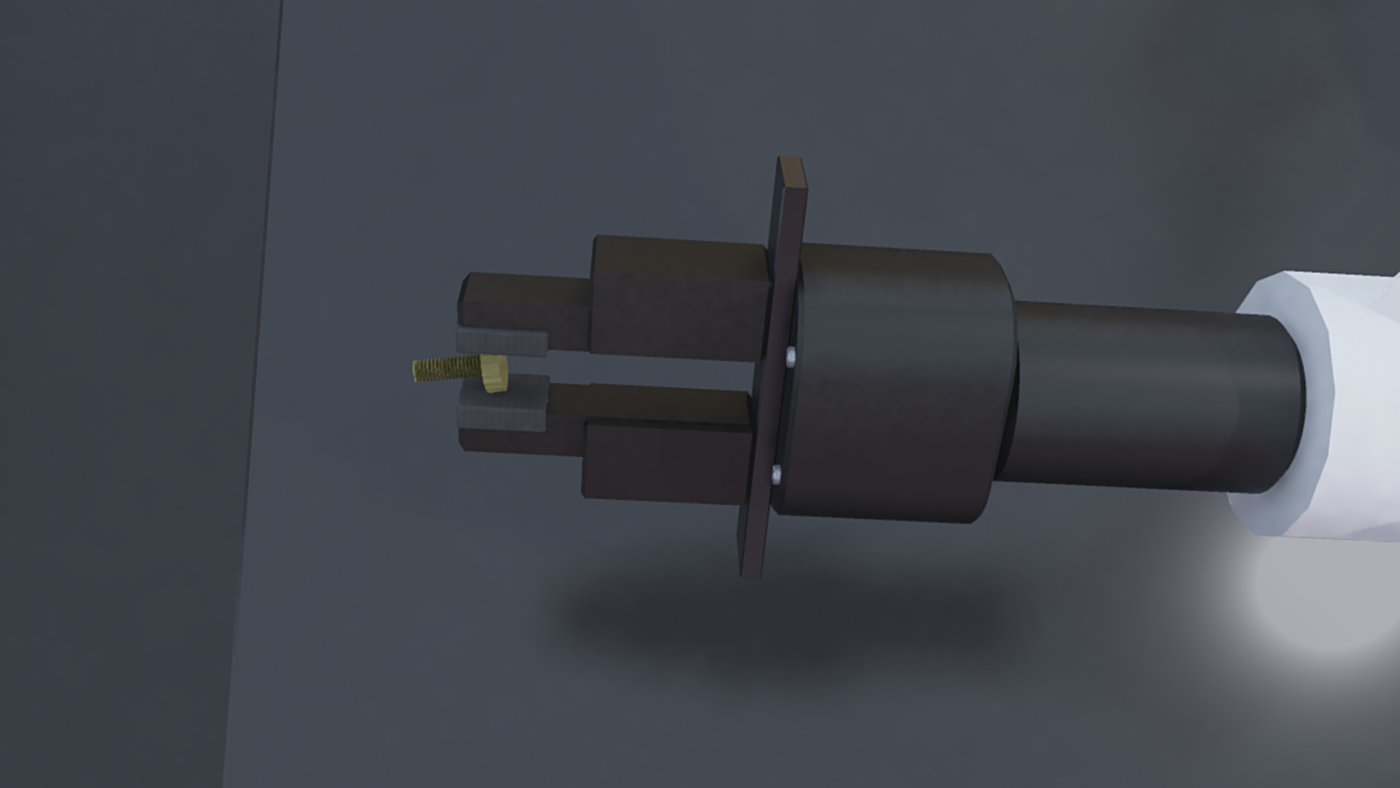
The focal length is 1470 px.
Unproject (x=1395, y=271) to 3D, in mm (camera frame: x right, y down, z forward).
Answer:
(272, -48, 573)

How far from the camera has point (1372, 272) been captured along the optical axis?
22.54 inches

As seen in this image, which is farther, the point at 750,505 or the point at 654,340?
the point at 750,505

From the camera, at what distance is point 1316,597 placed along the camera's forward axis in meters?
0.530

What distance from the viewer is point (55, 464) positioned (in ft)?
4.350

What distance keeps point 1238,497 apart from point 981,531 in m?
0.144

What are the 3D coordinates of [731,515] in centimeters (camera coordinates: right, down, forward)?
(1.2, 4.5, 53.7)

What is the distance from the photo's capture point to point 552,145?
0.586 metres

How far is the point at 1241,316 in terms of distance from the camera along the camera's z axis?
377mm

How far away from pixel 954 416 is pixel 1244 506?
99 millimetres

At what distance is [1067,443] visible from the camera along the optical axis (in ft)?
1.188

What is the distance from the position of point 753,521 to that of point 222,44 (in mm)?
1249

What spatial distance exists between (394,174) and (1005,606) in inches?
11.33

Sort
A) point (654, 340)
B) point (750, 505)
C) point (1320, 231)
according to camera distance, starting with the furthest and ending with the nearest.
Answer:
point (1320, 231) > point (750, 505) > point (654, 340)

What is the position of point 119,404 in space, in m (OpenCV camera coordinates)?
(-0.533, 0.010, 1.345)

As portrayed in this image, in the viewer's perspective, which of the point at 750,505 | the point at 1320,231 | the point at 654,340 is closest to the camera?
the point at 654,340

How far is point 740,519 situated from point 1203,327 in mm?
131

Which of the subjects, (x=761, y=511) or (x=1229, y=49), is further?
(x=1229, y=49)

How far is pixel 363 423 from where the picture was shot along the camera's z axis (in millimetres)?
547

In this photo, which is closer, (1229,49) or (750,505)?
(750,505)

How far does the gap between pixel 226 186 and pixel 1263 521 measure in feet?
4.004

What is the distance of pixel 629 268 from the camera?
0.352 m

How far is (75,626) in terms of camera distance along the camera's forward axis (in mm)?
1279
